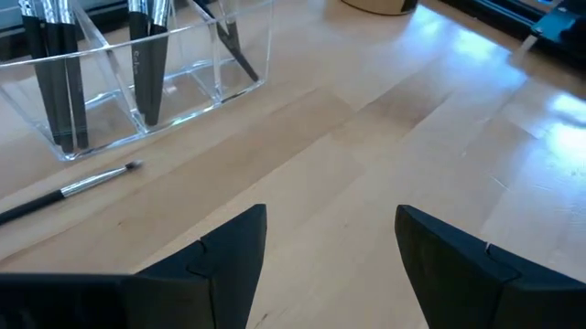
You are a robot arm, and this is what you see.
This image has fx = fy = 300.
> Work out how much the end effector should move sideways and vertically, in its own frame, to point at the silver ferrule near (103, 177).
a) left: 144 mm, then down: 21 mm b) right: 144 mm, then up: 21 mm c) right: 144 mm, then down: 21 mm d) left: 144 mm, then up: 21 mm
a
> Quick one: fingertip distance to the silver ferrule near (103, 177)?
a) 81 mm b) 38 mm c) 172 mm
c
